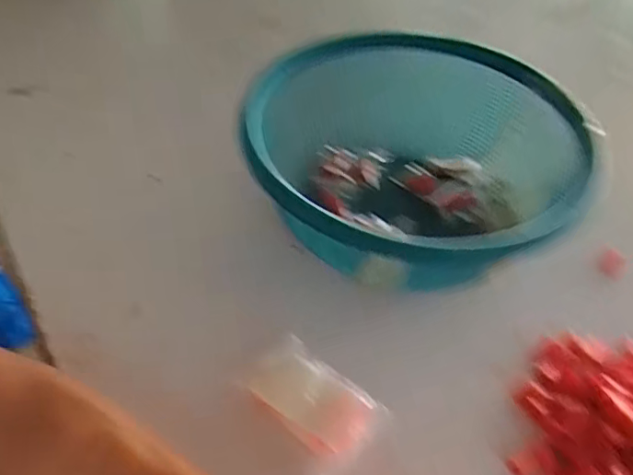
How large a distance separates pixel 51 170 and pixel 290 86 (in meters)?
0.89

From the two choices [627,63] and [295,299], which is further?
[627,63]

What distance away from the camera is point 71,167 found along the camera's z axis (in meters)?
1.12

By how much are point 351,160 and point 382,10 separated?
0.57 meters

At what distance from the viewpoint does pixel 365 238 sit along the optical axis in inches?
13.72

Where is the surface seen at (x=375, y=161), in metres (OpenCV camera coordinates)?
(0.063, -0.080, 0.552)

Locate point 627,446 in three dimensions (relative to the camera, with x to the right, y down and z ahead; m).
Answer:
(0.200, 0.135, 0.336)

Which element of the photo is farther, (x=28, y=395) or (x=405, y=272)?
(x=405, y=272)

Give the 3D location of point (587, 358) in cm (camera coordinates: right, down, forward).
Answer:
(20.7, 9.2, 39.8)

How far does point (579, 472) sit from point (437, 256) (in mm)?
165

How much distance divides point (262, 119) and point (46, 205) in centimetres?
93.1

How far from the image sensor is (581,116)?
448mm

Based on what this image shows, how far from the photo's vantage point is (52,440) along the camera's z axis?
29.4cm

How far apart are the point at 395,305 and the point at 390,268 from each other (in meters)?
0.09

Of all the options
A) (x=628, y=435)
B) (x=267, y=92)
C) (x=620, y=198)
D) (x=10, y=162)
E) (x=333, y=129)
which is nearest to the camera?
(x=628, y=435)

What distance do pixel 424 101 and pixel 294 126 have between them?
0.16m

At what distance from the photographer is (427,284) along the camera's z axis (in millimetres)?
418

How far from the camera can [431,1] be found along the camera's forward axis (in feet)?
3.58

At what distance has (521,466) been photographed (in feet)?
1.16

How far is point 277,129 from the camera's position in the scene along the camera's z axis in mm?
509

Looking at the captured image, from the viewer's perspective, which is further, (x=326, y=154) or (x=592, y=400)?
(x=326, y=154)

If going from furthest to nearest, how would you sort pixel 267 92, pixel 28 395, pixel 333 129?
pixel 333 129 > pixel 267 92 > pixel 28 395

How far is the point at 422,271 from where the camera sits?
0.38 m
